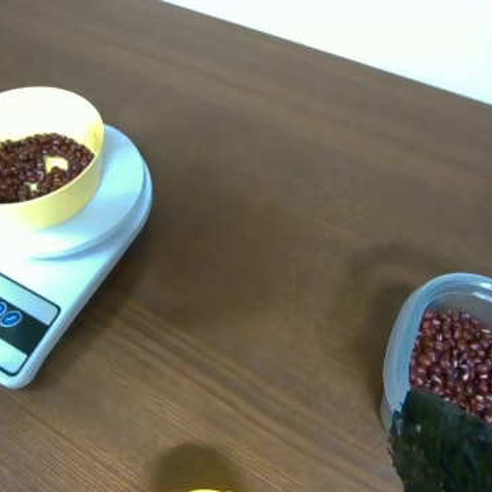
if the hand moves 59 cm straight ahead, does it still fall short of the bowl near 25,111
nope
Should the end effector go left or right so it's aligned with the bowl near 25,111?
left
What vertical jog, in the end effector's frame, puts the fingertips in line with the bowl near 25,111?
up 2.1 cm
